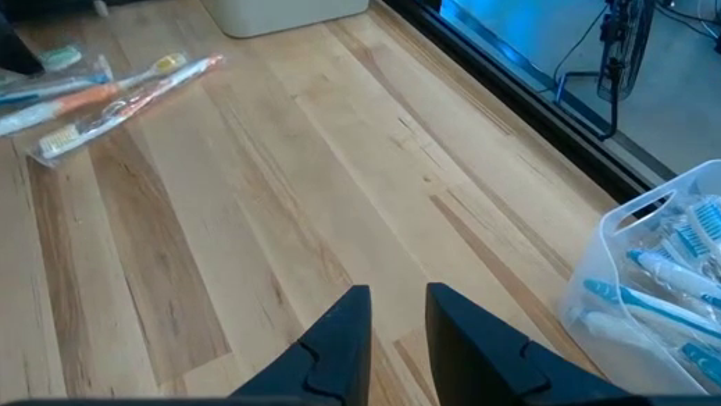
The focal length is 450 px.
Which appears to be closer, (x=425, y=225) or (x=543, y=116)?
(x=425, y=225)

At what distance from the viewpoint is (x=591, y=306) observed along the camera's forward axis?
0.283 metres

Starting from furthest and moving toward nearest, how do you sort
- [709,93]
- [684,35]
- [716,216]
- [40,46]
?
[684,35], [709,93], [40,46], [716,216]

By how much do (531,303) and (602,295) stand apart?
44 millimetres

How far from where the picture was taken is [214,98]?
0.420m

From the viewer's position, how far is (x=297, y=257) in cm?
31.1

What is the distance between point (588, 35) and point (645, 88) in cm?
43.4

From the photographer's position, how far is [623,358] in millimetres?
264

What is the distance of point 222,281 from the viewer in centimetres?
29.5

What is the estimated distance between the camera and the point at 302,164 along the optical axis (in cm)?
37.1

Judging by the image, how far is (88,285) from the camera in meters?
0.285

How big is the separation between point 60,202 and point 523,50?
2.253 m

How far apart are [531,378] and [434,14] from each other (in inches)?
20.90

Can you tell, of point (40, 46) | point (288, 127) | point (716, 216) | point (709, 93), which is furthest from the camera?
point (709, 93)

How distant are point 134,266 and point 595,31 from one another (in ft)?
8.688

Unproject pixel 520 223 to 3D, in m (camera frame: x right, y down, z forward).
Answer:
(0.123, 0.016, 0.346)

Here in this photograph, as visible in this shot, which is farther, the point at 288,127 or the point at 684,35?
the point at 684,35

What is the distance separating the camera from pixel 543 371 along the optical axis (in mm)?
62

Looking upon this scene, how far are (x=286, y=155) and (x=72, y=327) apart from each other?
195 millimetres

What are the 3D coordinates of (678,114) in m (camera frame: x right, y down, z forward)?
(1.384, -0.384, 1.951)

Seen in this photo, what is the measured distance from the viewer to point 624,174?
0.368 metres

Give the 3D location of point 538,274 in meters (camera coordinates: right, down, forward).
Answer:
(0.126, 0.051, 0.316)

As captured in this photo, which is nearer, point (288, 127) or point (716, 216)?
point (716, 216)
